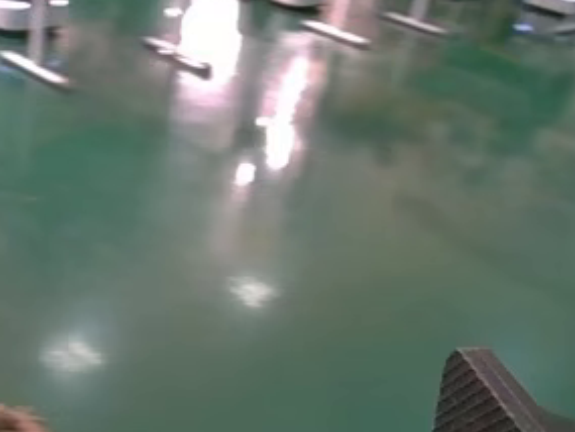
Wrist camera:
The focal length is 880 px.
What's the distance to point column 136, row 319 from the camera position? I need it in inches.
74.9 inches.

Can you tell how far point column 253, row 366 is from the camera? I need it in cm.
Close to 183.7 centimeters.

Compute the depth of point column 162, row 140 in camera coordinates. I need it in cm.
Roughly 281.8 centimeters from the viewpoint.

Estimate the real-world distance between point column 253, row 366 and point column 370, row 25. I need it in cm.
Approximately 287.2 centimeters.

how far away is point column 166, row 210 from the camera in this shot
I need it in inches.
About 94.1 inches.

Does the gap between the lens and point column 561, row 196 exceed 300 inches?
no

